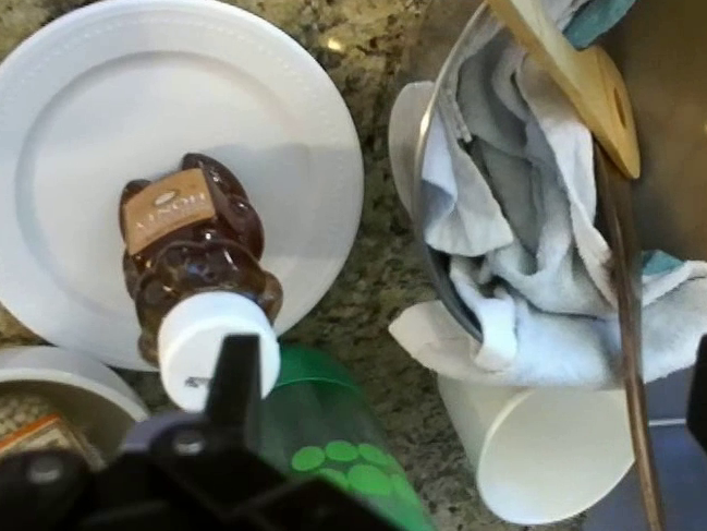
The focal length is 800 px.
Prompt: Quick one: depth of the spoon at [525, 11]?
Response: The depth is 24.0 centimeters.

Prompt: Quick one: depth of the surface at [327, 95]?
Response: The depth is 38.4 centimeters.

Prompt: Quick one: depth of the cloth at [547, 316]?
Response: The depth is 36.2 centimeters.

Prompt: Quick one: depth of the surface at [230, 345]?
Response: The depth is 14.8 centimeters.

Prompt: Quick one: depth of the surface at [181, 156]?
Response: The depth is 38.4 centimeters.

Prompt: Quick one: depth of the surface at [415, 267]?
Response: The depth is 45.5 centimeters.

